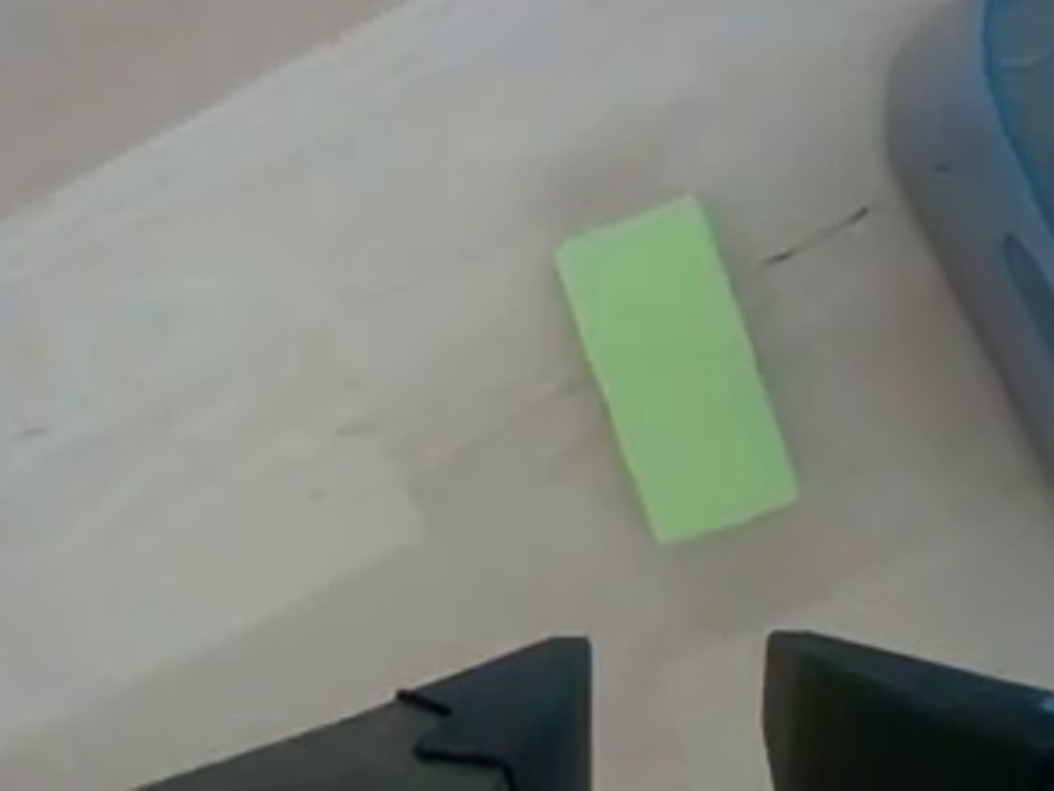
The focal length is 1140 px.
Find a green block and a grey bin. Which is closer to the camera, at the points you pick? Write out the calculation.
Green block: at (677, 369), depth ≈ 21.2 cm
Grey bin: at (1027, 246), depth ≈ 15.5 cm
Comparison: 15.5 < 21.2
Closer to the camera: grey bin
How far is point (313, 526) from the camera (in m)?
0.234
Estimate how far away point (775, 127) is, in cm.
21.6
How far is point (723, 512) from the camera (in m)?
0.218
